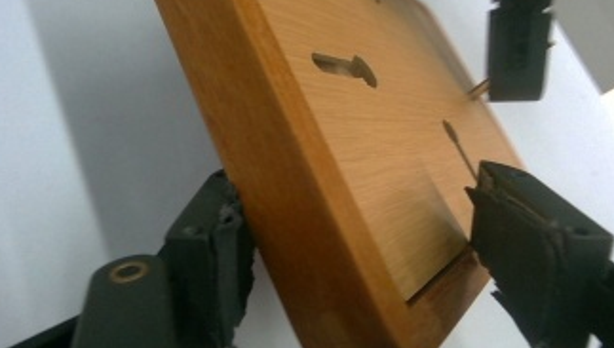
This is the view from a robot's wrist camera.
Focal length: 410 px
Is the spot at column 257, row 50 nearer the camera than the spot at column 147, row 128, or is it the reverse? Use a full sentence.
Of the spot at column 257, row 50 and the spot at column 147, row 128, the shallower in depth is the spot at column 257, row 50.

Calculate the distance from the spot at column 257, row 50 to the spot at column 147, row 128. Use a full sentence.
The straight-line distance between the spot at column 257, row 50 and the spot at column 147, row 128 is 7.0 centimeters.

Okay, the spot at column 590, row 84 versus the spot at column 10, row 246: which one's closer to the camera? Use a full sentence.
For the spot at column 590, row 84 versus the spot at column 10, row 246, closer to the camera is the spot at column 10, row 246.

Camera-to-spot at column 375, row 206 range? Use a full sentence.
Relative to the camera, the spot at column 375, row 206 sits at a depth of 7.9 centimeters.

Based on this photo, what's the distance between the spot at column 10, row 246 and the spot at column 4, row 143? Use a full sentence.
A string stretched from the spot at column 10, row 246 to the spot at column 4, row 143 would measure 2.7 centimeters.

Work out how far the spot at column 255, row 331 is from the camera's viewpoint. Use a full sentence.
Relative to the camera, the spot at column 255, row 331 sits at a depth of 11.9 centimeters.

Give me the range from the camera to the spot at column 4, row 143. Use a full sentence.
The distance from the camera to the spot at column 4, row 143 comes out to 10.8 centimeters.

